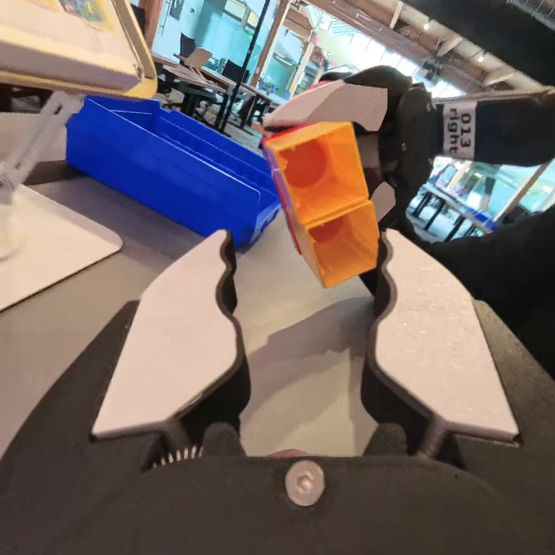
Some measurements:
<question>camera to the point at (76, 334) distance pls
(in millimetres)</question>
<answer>The point at (76, 334) sits about 266 mm away.</answer>
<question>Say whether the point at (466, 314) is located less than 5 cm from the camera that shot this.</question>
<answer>no</answer>
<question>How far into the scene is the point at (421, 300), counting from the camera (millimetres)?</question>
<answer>Looks like 86 mm.</answer>
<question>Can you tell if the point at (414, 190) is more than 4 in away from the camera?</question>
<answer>yes</answer>
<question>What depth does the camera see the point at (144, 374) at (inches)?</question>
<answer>Around 2.9 in.</answer>
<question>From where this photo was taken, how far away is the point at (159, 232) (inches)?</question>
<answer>17.1 in or so.</answer>
